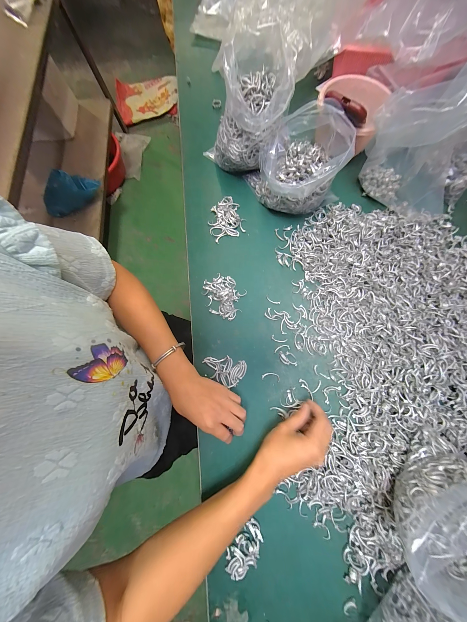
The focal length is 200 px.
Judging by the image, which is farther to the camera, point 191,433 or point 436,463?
point 191,433

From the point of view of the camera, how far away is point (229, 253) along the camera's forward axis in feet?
1.32

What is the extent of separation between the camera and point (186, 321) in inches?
20.62

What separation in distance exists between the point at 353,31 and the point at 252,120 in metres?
0.38

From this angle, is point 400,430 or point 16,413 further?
point 400,430

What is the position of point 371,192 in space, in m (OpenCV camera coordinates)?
(0.296, -0.253, 0.422)

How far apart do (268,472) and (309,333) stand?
0.22 m

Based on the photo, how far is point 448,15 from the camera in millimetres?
348

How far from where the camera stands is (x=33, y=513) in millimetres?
137

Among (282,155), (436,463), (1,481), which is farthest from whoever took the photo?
(282,155)

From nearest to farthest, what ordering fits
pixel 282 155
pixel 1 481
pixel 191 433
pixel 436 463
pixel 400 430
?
1. pixel 1 481
2. pixel 436 463
3. pixel 400 430
4. pixel 282 155
5. pixel 191 433

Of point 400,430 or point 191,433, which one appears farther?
point 191,433

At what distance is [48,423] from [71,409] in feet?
0.05

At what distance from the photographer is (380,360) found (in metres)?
0.34

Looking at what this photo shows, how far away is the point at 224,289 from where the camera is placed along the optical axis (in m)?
0.38

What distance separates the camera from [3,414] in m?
0.14

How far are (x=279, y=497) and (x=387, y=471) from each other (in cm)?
17.0

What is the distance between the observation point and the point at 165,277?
3.885 feet

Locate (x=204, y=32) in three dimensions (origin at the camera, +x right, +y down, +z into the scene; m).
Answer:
(-0.080, -0.767, 0.541)

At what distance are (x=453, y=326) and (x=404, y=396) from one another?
0.15m

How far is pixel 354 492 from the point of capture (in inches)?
11.47

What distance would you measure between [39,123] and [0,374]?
1681mm

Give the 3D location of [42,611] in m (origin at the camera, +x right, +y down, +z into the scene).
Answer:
(-0.161, 0.253, 0.166)
